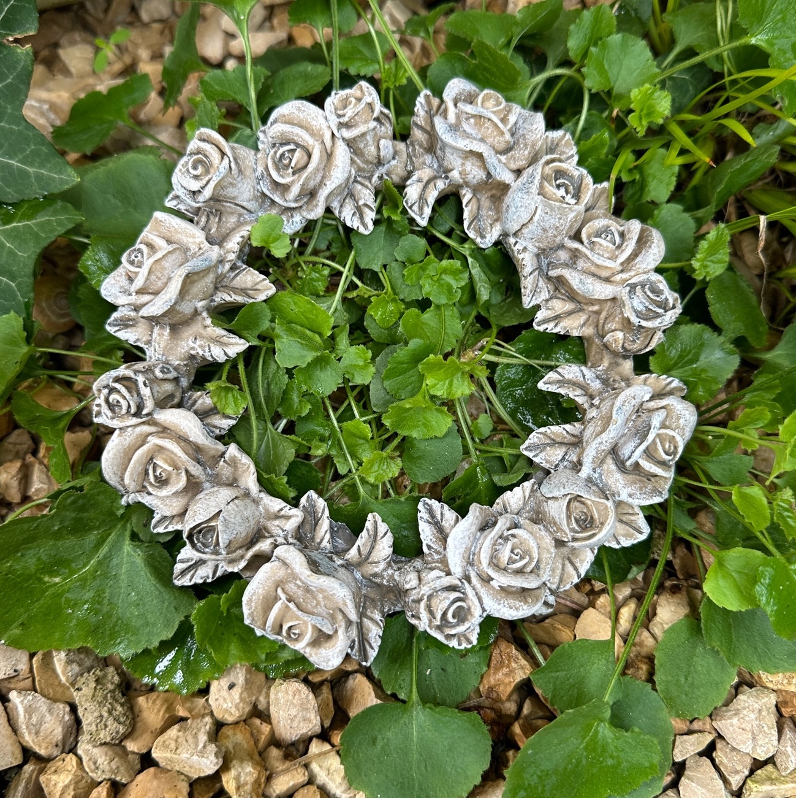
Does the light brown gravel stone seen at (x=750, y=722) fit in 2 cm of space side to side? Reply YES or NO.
NO
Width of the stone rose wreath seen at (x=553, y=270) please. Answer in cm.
23.3
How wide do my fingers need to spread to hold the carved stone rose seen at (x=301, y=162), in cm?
3.8
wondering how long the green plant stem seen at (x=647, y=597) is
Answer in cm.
9.1
